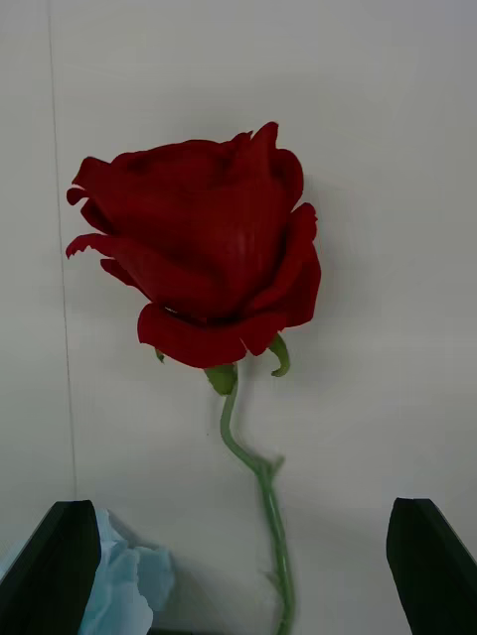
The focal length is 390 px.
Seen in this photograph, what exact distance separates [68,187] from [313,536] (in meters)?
0.201

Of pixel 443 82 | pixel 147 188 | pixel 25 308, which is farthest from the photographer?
pixel 25 308

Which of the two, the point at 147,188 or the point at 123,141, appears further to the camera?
the point at 123,141

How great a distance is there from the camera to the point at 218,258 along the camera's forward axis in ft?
0.378

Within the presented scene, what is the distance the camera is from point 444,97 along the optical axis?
5.91 inches

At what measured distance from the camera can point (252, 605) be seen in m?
0.194

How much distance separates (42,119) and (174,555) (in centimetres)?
22.2

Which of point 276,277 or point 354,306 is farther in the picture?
point 354,306

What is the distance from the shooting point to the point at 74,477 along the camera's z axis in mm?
202

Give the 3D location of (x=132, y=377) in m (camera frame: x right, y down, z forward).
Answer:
(-0.049, 0.028, 0.189)

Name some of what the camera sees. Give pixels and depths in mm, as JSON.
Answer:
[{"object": "red flower", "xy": [205, 258], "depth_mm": 116}]

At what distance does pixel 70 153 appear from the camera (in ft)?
0.587

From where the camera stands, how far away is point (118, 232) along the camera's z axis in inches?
4.82

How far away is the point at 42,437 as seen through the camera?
202 millimetres

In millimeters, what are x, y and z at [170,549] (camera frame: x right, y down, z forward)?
(-32, 118, 198)

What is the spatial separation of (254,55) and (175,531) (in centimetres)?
22.3

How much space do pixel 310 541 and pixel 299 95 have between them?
20.0 centimetres

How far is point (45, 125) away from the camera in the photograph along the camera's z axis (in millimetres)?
179
